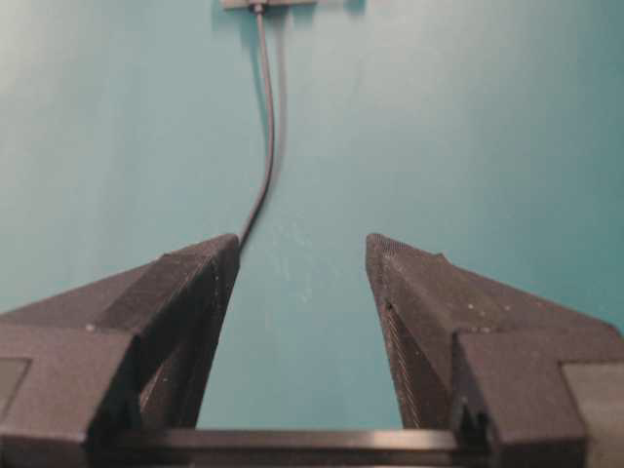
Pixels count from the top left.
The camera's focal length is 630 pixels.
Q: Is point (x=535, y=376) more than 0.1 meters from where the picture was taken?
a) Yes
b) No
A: b
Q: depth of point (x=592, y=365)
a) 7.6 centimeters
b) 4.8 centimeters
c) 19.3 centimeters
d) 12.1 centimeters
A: a
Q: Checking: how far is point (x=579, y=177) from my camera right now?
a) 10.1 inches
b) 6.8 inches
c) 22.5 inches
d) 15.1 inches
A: d
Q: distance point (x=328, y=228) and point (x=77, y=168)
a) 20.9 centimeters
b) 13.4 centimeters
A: b
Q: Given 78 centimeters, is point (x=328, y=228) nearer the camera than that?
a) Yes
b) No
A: a
